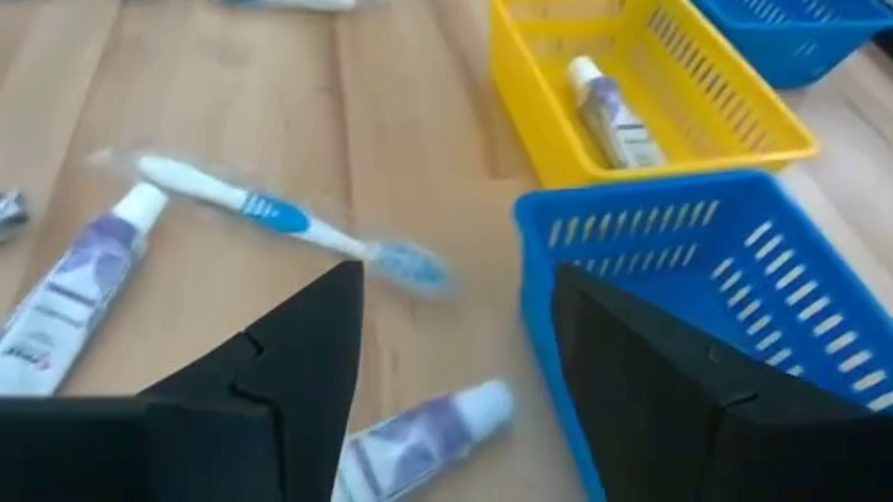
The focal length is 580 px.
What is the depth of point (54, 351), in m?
0.208
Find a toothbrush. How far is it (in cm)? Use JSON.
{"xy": [406, 262], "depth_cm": 23.5}
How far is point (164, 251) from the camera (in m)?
0.250
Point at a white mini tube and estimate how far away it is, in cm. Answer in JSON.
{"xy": [22, 362], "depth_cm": 20.6}
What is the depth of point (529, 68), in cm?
27.2
